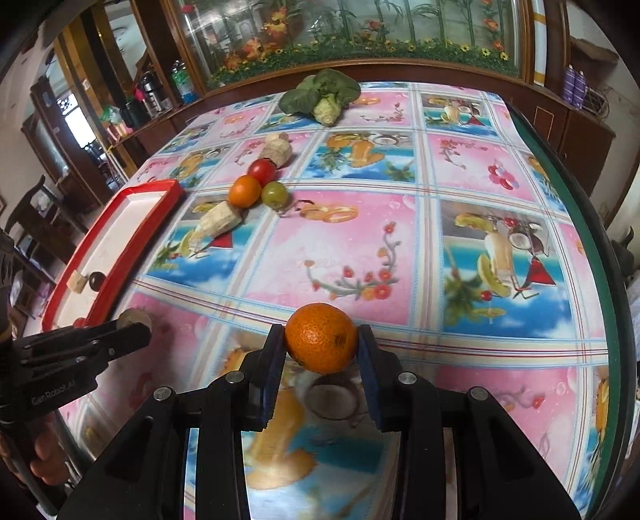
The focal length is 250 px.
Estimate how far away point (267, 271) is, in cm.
19.1
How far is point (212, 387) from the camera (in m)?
0.07
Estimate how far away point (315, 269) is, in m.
0.18
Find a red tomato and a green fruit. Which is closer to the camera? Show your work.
Red tomato: pixel (263, 170), depth ≈ 24.1 cm
Green fruit: pixel (274, 194), depth ≈ 21.5 cm
Depths: 21.5 < 24.1
Closer to the camera: green fruit
